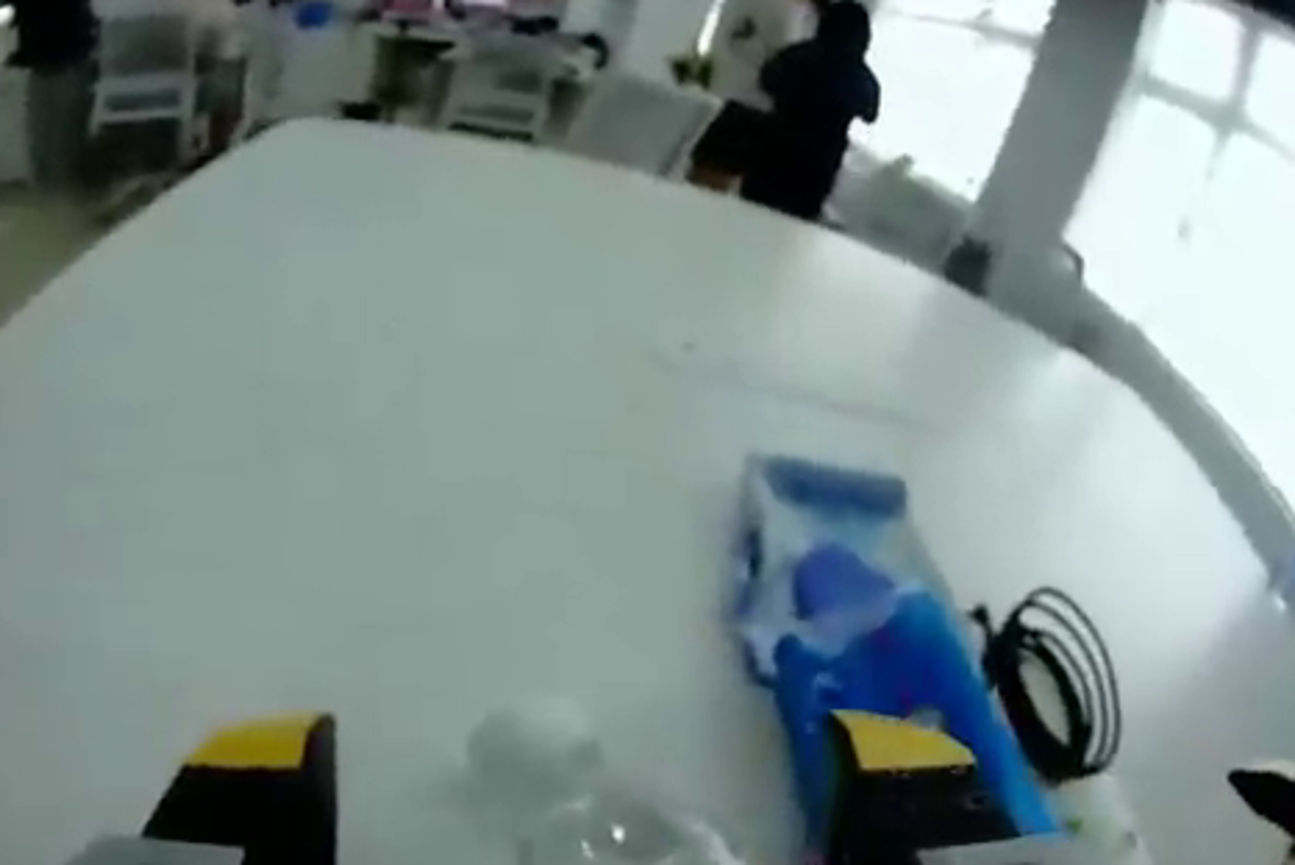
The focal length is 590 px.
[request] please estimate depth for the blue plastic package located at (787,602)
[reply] 0.234 m
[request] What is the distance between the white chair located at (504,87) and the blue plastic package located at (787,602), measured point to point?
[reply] 2.837 m
